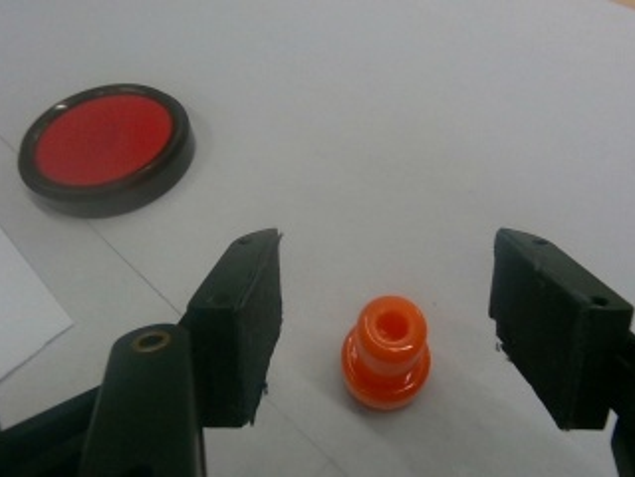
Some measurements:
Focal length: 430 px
What's the distance from my viewpoint to the spot at pixel (540, 209)? -> 0.165 meters.
What's the distance from my viewpoint to the red disc at (108, 148)? -> 0.181 meters.
What's the distance from my viewpoint to the spot at pixel (80, 289)? -> 0.159 meters.
What's the distance from my viewpoint to the spot at pixel (514, 187)? -> 0.172 meters.
What's the distance from my viewpoint to the spot at pixel (66, 318)? -> 0.153 meters.
